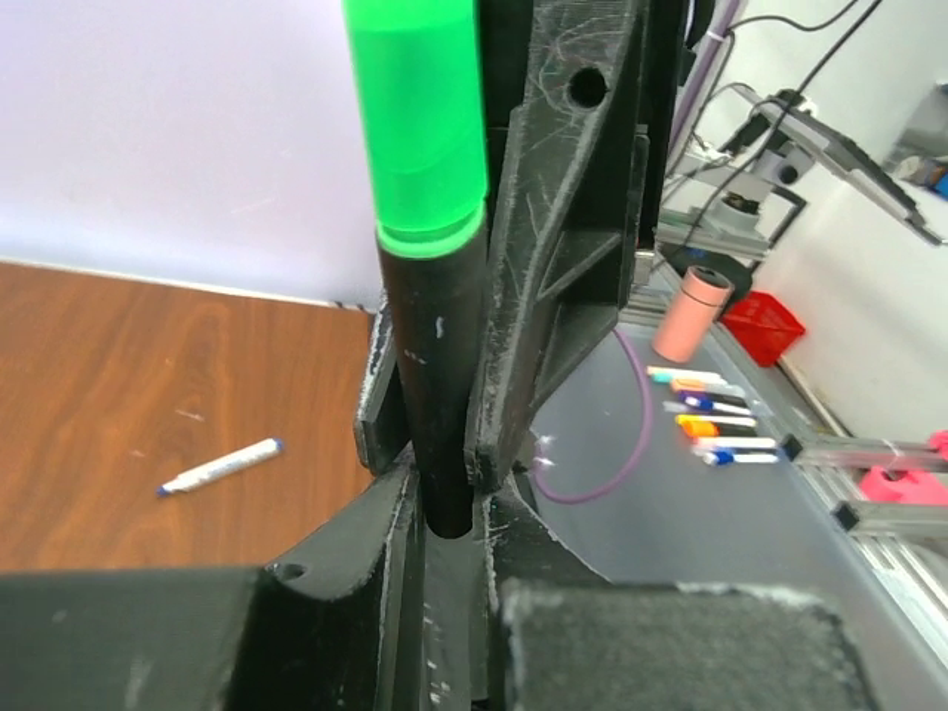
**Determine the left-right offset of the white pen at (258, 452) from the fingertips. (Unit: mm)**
My estimate is 198 mm to the left.

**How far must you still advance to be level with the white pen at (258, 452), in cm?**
21.2 cm along the approach axis.

